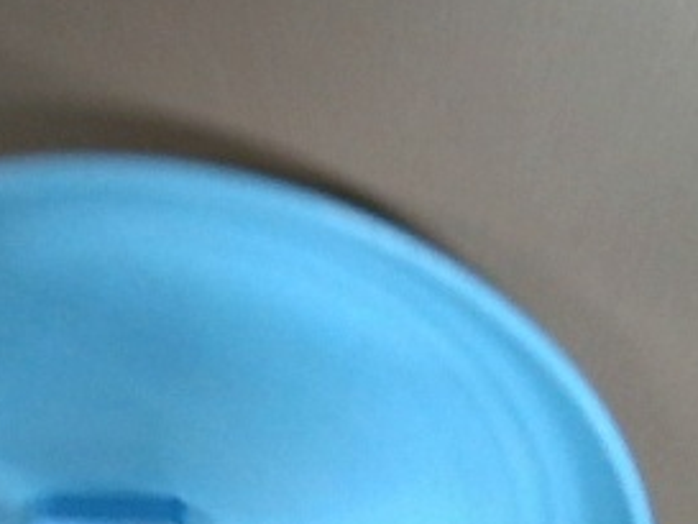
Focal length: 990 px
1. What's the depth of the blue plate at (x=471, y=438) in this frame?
0.189 metres
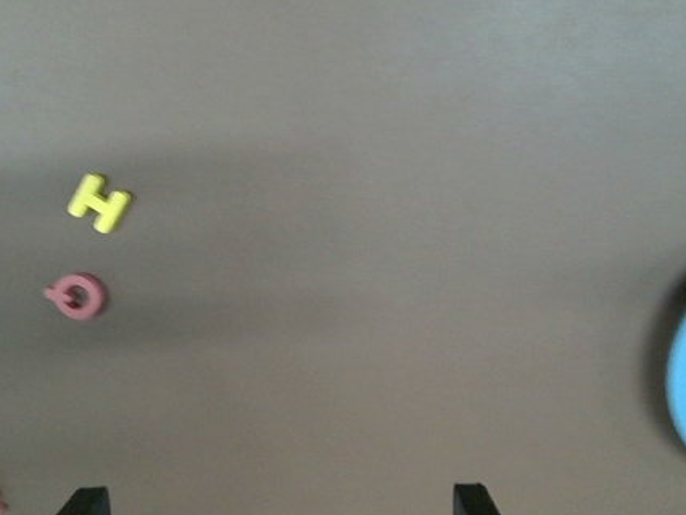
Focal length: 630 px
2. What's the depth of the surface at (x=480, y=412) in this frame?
0.457 metres
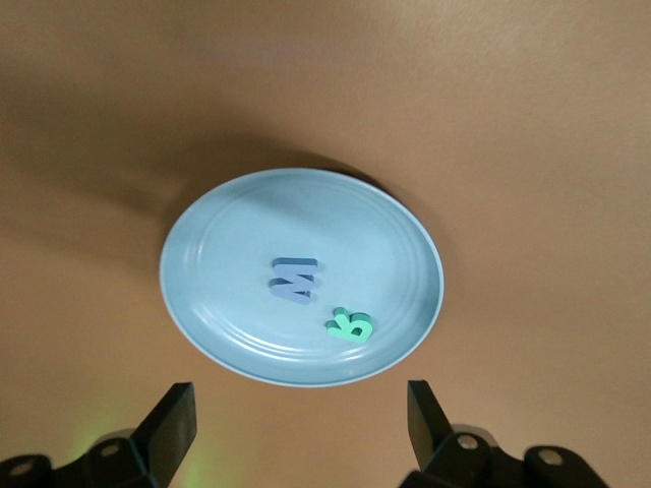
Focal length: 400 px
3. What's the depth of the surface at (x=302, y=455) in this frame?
0.445 metres
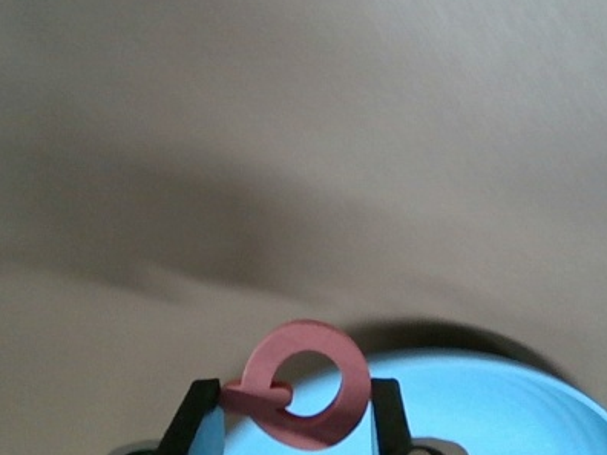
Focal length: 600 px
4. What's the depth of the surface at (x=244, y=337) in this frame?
0.239 metres
